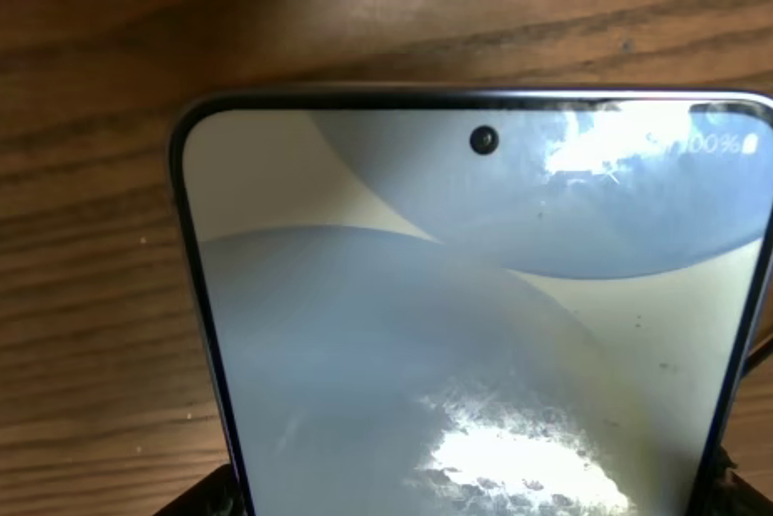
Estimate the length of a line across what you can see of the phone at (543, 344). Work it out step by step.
Physical size ≈ 7.8 cm
Opposite edges: (208, 344), (750, 344)
Size in pixels = 750 − 208 = 542 px
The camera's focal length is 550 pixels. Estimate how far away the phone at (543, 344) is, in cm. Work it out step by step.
Depth = focal length × physical size / size in pixels = 550 × 7.8 / 542 = 7.9 cm
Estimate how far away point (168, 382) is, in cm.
15.7
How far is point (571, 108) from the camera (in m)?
0.065
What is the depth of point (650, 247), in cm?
7.2
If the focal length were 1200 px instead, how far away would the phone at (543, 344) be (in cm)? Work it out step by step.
Depth = focal length × physical size / size in pixels = 1200 × 7.8 / 542 = 17.3 cm
